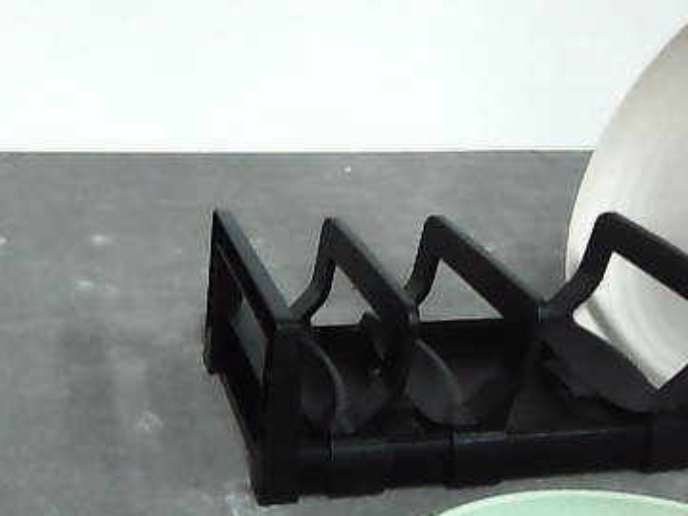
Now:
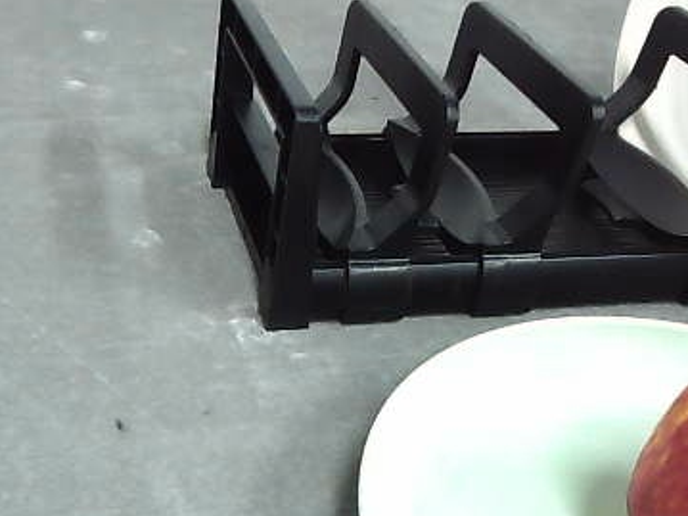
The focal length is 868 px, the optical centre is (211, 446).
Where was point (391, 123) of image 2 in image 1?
[366, 315]
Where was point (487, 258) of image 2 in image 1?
[457, 436]
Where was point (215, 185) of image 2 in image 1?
[211, 371]
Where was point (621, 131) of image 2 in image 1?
[576, 316]
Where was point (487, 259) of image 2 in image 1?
[457, 438]
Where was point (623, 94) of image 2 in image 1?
[573, 285]
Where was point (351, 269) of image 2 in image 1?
[334, 449]
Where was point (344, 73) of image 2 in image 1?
[320, 280]
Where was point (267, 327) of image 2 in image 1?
[259, 502]
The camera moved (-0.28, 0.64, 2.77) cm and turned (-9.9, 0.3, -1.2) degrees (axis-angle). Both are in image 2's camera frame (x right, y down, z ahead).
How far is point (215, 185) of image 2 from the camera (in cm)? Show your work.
Same point in image 1: (211, 371)
Lens distortion: small
Corrected for the turn = (211, 371) rotated by (9.9, -0.3, 1.2) degrees = (210, 216)
Shift in y = 216 - 185 = 31 px
Pixels from centre = 216 - 446 = -230 px
Depth = (focal length * move down - pixels from centre * move ahead) / shift = (868 * 0.64 - (-230) * 2.77) / 31 = (555.52 - (-637.1)) / 31 = 1192.62 / 31 = 38.5 cm
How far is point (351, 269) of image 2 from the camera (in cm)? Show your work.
Same point in image 1: (334, 449)
Lens distortion: small
Corrected for the turn = (334, 449) rotated by (9.9, -0.3, 1.2) degrees = (333, 300)
Shift in y = 300 - 269 = 31 px
Pixels from centre = 300 - 446 = -146 px
Depth = (focal length * move down - pixels from centre * move ahead) / shift = (868 * 0.64 - (-146) * 2.77) / 31 = (555.52 - (-404.42)) / 31 = 959.94 / 31 = 31.0 cm
